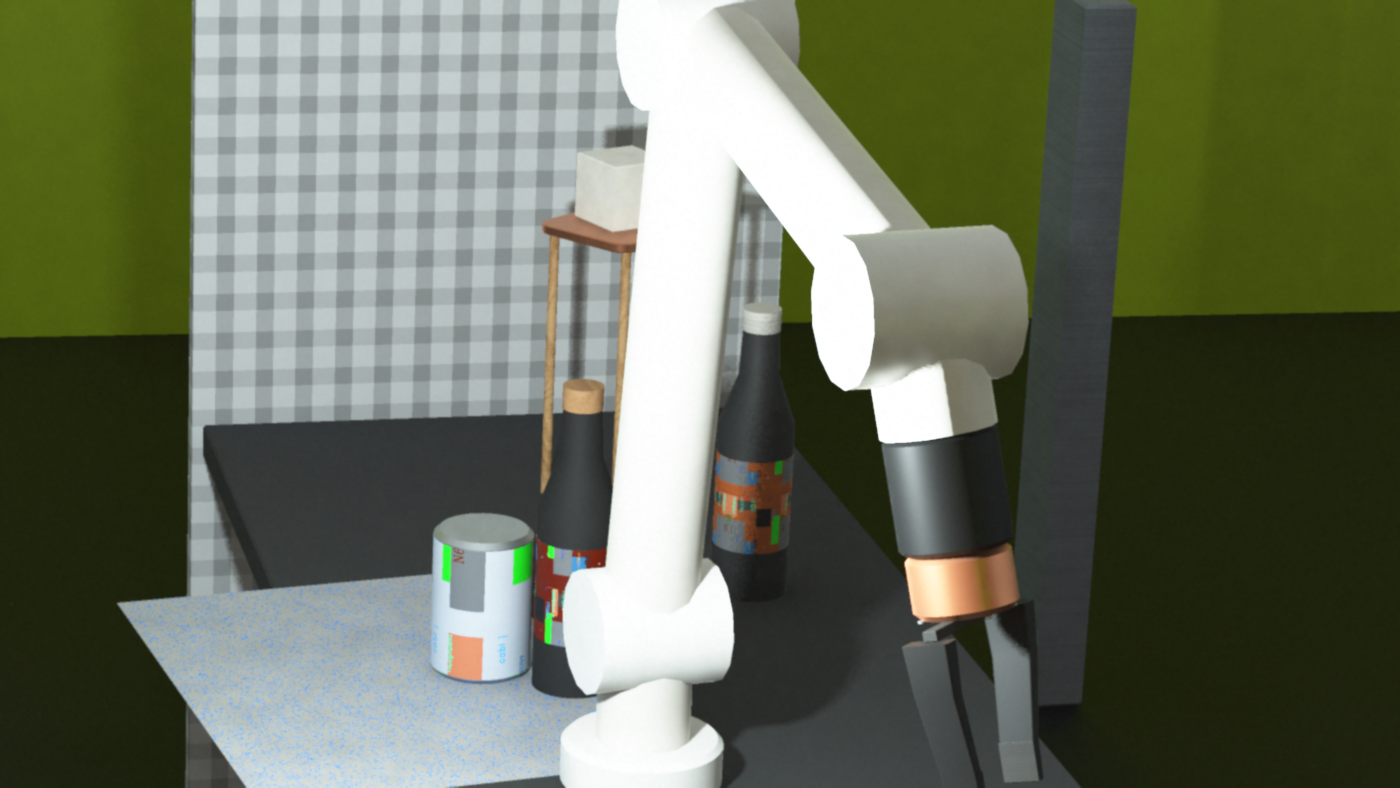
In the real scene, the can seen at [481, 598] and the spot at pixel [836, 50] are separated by 3.05m, point to point.
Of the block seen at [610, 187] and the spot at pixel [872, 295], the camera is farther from the block seen at [610, 187].
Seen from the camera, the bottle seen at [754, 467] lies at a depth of 3.16m.
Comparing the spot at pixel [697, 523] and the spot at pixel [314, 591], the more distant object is the spot at pixel [314, 591].
